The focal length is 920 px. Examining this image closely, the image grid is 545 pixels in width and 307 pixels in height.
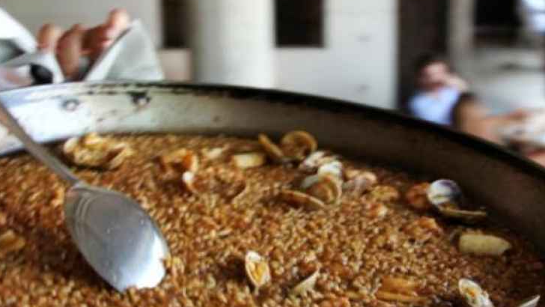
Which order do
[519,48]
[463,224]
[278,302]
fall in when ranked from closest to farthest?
[278,302] → [463,224] → [519,48]

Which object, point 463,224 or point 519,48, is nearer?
point 463,224

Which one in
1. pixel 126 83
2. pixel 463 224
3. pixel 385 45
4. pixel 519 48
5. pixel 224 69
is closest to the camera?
pixel 463 224

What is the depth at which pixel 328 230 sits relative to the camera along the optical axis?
3.06ft

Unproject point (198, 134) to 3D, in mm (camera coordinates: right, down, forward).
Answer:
(-94, -24, 1168)

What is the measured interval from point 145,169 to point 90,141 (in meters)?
0.08

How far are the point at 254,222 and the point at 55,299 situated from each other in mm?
245

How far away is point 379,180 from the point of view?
105cm

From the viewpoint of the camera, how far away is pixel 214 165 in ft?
3.51

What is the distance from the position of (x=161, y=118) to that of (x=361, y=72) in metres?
5.47

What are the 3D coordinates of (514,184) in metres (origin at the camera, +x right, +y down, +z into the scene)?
(0.25, 0.03, 0.93)

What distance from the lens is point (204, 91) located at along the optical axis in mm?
1160

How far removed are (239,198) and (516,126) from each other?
3.63 meters

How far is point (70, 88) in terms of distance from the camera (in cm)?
109

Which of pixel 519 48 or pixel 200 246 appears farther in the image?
pixel 519 48

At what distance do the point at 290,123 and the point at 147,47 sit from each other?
0.80 ft

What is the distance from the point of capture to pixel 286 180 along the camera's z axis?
1.04 metres

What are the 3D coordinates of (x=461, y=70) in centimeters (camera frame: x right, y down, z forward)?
(148, -65, 728)

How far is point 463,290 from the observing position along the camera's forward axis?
0.81m

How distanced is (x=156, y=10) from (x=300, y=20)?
1.02 metres

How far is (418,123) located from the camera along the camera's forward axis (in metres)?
1.05

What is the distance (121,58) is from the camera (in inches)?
48.8

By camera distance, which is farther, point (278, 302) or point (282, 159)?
point (282, 159)
